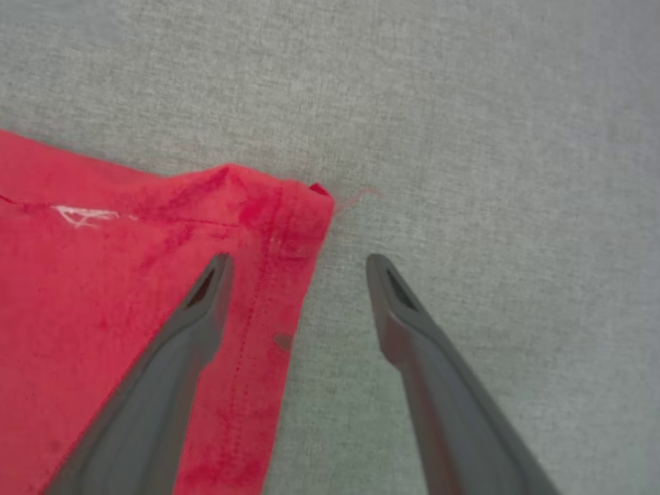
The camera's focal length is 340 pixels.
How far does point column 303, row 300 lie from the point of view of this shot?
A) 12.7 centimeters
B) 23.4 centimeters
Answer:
A) 12.7 centimeters
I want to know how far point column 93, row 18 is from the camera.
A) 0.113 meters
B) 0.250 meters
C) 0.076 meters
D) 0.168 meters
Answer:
A) 0.113 meters
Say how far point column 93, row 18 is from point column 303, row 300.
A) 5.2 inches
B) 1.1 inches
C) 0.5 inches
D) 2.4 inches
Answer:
A) 5.2 inches
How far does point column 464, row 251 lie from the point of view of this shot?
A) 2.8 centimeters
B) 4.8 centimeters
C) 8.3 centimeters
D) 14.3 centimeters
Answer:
D) 14.3 centimeters
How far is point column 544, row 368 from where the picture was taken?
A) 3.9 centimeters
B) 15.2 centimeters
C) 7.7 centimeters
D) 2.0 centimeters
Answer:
B) 15.2 centimeters
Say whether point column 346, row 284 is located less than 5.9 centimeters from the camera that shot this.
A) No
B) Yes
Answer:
A) No
